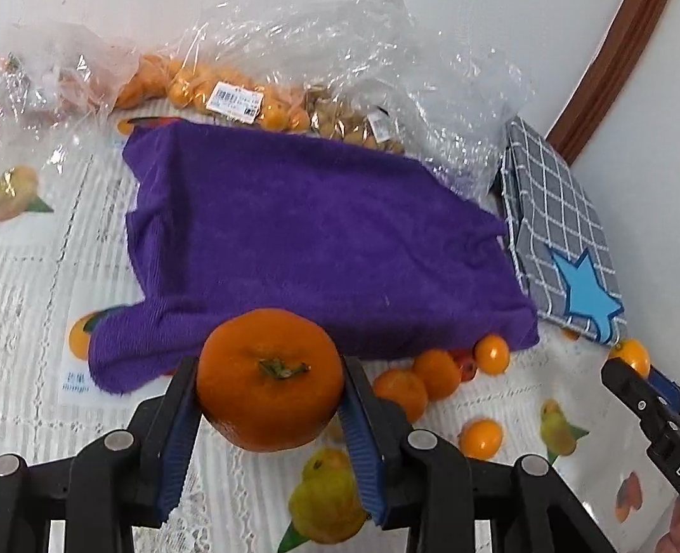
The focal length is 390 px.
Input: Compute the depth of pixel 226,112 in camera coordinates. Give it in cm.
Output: 39.0 centimetres
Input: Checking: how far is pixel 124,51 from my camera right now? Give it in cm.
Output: 32.8 centimetres
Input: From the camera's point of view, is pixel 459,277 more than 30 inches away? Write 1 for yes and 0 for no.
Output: 0
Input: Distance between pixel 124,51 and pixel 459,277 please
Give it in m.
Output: 0.431 metres
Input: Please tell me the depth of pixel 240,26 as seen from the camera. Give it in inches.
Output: 14.8 inches
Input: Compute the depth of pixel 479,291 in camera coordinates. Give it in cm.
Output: 37.6 centimetres
